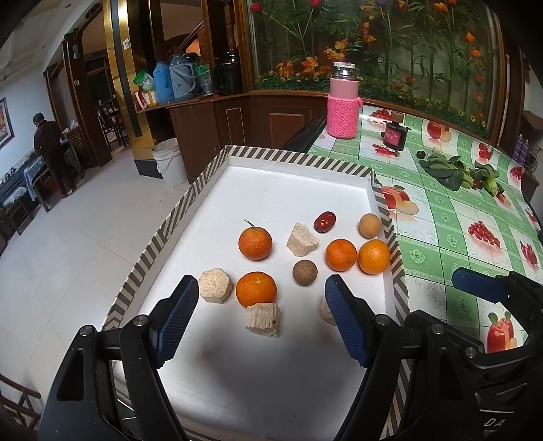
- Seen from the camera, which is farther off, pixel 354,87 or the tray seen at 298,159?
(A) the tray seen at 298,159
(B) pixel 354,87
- (B) pixel 354,87
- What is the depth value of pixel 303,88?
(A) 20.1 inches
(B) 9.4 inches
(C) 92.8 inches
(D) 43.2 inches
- (D) 43.2 inches
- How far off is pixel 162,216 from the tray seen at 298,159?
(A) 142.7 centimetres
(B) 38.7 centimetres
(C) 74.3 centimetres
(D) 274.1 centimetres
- (A) 142.7 centimetres
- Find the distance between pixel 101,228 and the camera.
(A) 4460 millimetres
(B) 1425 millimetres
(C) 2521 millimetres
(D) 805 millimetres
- (B) 1425 millimetres
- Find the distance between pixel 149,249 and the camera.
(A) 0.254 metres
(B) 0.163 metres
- (B) 0.163 metres
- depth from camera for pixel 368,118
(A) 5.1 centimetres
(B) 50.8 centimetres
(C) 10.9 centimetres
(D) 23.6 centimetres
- (B) 50.8 centimetres
